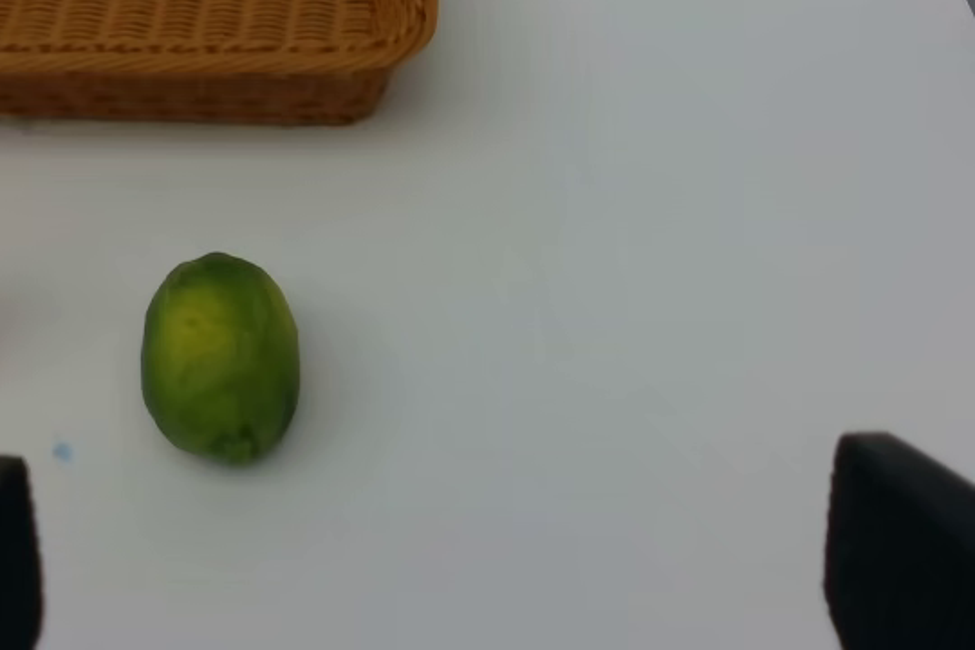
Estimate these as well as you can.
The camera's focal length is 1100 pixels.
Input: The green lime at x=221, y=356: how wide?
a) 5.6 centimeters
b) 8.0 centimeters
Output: a
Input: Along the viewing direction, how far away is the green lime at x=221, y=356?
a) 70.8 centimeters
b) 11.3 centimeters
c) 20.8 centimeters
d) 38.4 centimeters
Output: d
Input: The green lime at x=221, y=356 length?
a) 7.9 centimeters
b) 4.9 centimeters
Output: a
